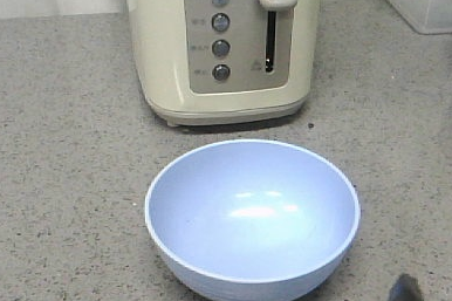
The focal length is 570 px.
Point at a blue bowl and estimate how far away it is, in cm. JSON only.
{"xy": [252, 220], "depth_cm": 40.8}
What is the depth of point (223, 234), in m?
0.400
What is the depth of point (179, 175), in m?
0.385
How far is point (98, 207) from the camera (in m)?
0.428
